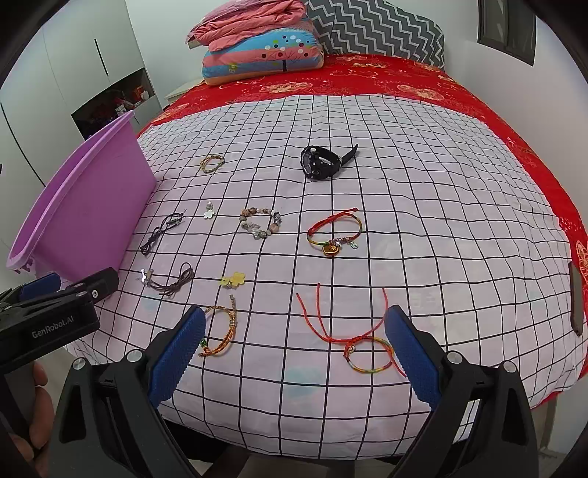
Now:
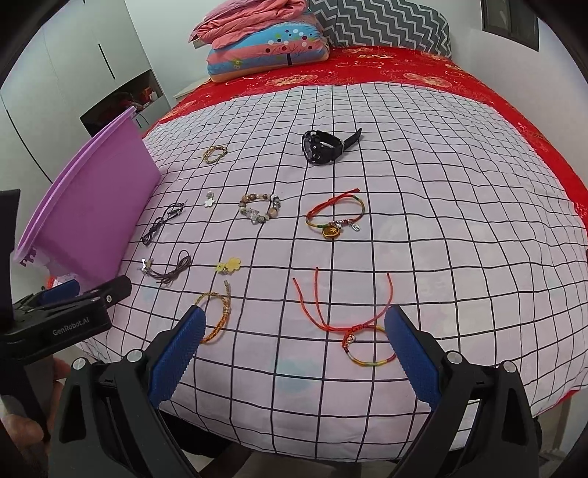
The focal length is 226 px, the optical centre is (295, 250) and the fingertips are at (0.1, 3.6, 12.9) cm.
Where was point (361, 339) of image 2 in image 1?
[360, 349]
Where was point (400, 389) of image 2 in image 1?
[395, 393]
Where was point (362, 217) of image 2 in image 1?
[359, 235]
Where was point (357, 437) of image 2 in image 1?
[358, 436]
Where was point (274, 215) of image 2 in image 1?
[276, 231]
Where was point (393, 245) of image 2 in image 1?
[388, 262]
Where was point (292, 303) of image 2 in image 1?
[296, 317]
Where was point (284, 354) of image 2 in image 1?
[290, 364]
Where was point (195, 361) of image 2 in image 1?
[203, 372]
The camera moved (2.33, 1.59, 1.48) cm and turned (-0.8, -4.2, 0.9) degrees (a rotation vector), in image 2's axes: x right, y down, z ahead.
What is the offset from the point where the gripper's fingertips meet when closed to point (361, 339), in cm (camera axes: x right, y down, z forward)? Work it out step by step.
In image 1: (360, 349)
Lens distortion: too large to triangulate
Estimated depth ≈ 19.8 cm
Right of the camera ≈ 6.3 cm
Down from the camera ≈ 8.5 cm
From the fingertips = (right, down, depth) − fingertips = (6.3, 8.5, 19.8) − (0.1, 3.6, 12.9) = (6.2, 4.9, 6.9) cm
If I closed now, would that point be between the fingertips? no
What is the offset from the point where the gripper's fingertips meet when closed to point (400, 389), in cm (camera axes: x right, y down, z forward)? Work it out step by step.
In image 1: (395, 393)
Lens distortion: too large to triangulate
Estimated depth ≈ 16.5 cm
Right of the camera ≈ 9.7 cm
Down from the camera ≈ 12.9 cm
From the fingertips = (right, down, depth) − fingertips = (9.7, 12.9, 16.5) − (0.1, 3.6, 12.9) = (9.6, 9.3, 3.6) cm
If I closed now, would that point be between the fingertips? no
